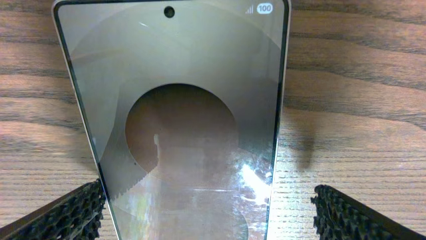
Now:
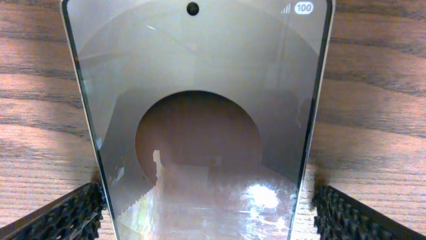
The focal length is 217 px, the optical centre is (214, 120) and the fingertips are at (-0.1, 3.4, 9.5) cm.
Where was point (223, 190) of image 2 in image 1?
[207, 171]
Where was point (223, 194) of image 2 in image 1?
[207, 175]
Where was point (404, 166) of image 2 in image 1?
[366, 144]
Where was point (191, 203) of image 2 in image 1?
[179, 186]
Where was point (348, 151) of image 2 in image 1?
[317, 133]
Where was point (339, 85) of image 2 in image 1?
[305, 74]
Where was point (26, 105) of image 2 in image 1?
[24, 103]
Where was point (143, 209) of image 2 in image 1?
[138, 193]
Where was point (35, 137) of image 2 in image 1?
[34, 132]
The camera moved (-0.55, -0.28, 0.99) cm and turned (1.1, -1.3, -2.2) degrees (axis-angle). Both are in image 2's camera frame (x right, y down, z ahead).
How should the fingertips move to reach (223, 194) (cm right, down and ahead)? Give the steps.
Same point in image 1: (207, 175)
Lens distortion: small
Corrected for the turn = (207, 175) rotated by (-1.1, 1.3, 2.2) degrees = (210, 179)
Disparity in y = 179 - 194 = -15 px
Pixels from centre = 179 - 120 = 59 px
Depth = (focal length × move down - pixels from centre × move ahead) / disparity = (217 × (-0.28) - 59 × 0.99) / (-15) = (-60.76 - 58.41) / (-15) = -119.17 / (-15) = 7.9 cm
Right of the camera = (x - centre x) × depth / focal length = (223 - 214) × 7.9 / 217 = 0.3 cm
Down from the camera = (y - centre y) × depth / focal length = (194 - 120) × 7.9 / 217 = 2.7 cm
From the fingertips = (right, down, depth) - fingertips = (0.3, 2.7, 7.9) - (-0.1, 3.4, 9.5) = (0.4, -0.7, -1.6) cm
Between the fingers? maybe
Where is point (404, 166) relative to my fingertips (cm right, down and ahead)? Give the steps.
Same point in image 1: (366, 144)
Lens distortion: small
Corrected for the turn = (366, 144) rotated by (-1.1, 1.3, 2.2) degrees = (373, 155)
Disparity in x = 373 - 404 = -31 px
Pixels from centre = 373 - 214 = 159 px
Depth = (focal length × move right - pixels from centre × move ahead) / disparity = (217 × (-0.55) - 159 × 0.99) / (-31) = (-119.35 - 157.41) / (-31) = -276.76 / (-31) = 8.9 cm
Right of the camera = (x - centre x) × depth / focal length = (404 - 214) × 8.9 / 217 = 7.8 cm
Down from the camera = (y - centre y) × depth / focal length = (166 - 120) × 8.9 / 217 = 1.9 cm
From the fingertips = (right, down, depth) - fingertips = (7.8, 1.9, 8.9) - (-0.1, 3.4, 9.5) = (7.9, -1.5, -0.6) cm
Between the fingers? no
